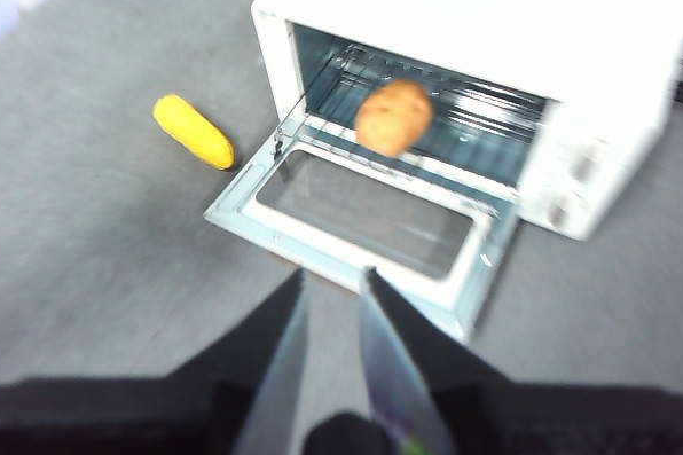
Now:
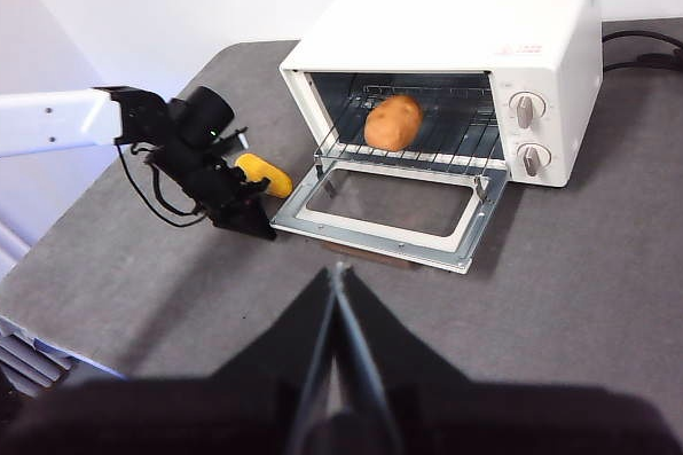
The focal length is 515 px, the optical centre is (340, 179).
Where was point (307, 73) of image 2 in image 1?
[289, 23]
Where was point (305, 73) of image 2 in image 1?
[286, 22]
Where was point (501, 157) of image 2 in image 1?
[514, 185]
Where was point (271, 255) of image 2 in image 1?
[198, 250]
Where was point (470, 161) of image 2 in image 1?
[475, 180]
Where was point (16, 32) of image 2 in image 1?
out of view
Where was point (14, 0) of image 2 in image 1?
out of view
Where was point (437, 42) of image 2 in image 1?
[489, 34]
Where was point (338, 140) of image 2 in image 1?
[304, 110]
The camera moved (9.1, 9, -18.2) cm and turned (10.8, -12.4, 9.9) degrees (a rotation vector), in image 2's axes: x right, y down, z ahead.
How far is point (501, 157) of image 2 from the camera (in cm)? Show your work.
In image 1: (514, 185)
Lens distortion: small
Corrected for the turn = (514, 185) rotated by (-10.8, 12.4, -9.9) degrees = (661, 245)
Parallax in x = 661 - 501 = 160 px
Pixels from centre = 661 - 340 = 321 px
Depth = (focal length * move right - pixels from centre * move ahead) / parallax = (515 * 9.1 - 321 * (-18.2)) / 160 = (4686.5 - (-5842.2)) / 160 = 10528.7 / 160 = 65.8 cm
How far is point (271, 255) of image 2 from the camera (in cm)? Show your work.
In image 1: (198, 250)
Lens distortion: small
Corrected for the turn = (198, 250) rotated by (-10.8, 12.4, -9.9) degrees = (332, 363)
Parallax in y = 363 - 255 = 108 px
Pixels from centre = 363 - 179 = 184 px
Depth = (focal length * move down - pixels from centre * move ahead) / parallax = (515 * 9 - 184 * (-18.2)) / 108 = (4635 - (-3348.8)) / 108 = 7983.8 / 108 = 73.9 cm
